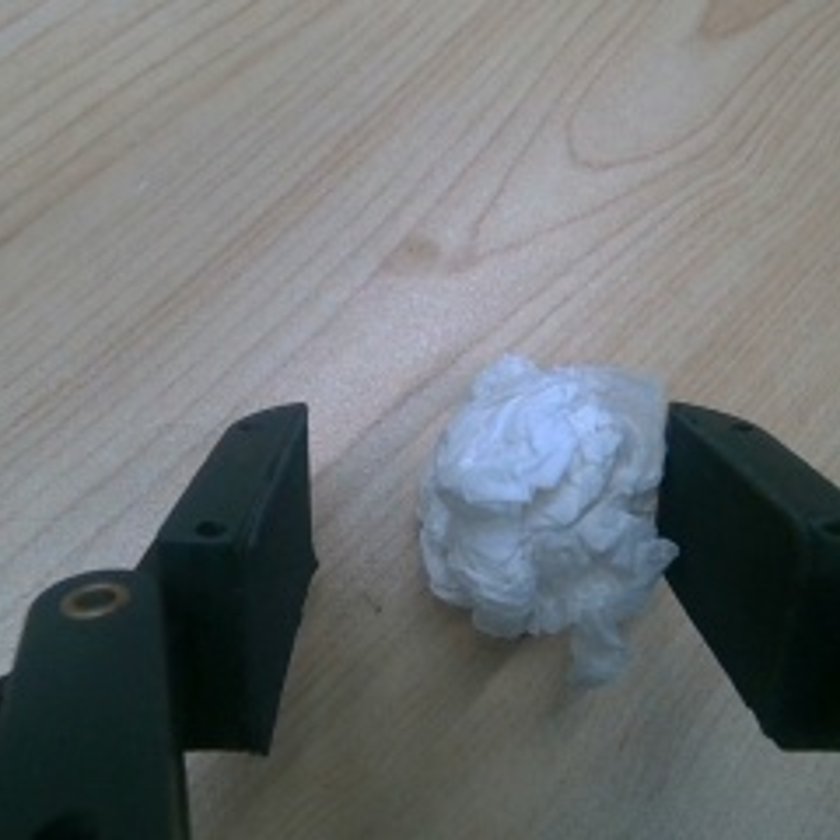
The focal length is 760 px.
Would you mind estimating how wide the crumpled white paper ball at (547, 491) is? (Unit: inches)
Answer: 1.2 in
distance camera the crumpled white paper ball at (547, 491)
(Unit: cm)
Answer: 8.4 cm
